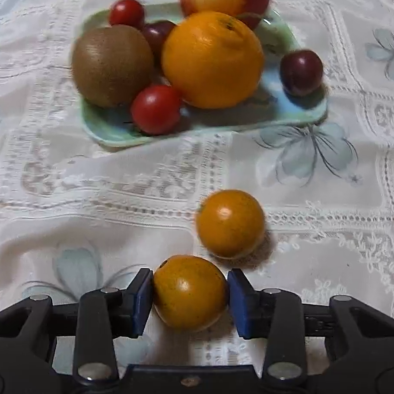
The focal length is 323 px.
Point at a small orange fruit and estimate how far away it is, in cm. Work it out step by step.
Pixel: (190, 292)
Edges: (190, 255), (190, 331)
Apparent span = 331 − 255 = 76 px
Physical span ≈ 3.5 cm
Depth = focal length × physical span ÷ apparent span = 323 × 3.5 ÷ 76 = 14.9 cm
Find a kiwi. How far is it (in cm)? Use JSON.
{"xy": [112, 65], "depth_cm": 19.0}
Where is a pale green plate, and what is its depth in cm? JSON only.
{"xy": [300, 109], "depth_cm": 24.0}
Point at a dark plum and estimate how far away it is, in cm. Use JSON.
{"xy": [301, 73], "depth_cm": 22.2}
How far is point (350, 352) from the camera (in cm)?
6.3
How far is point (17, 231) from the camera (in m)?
0.162
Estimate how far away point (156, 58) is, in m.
0.213
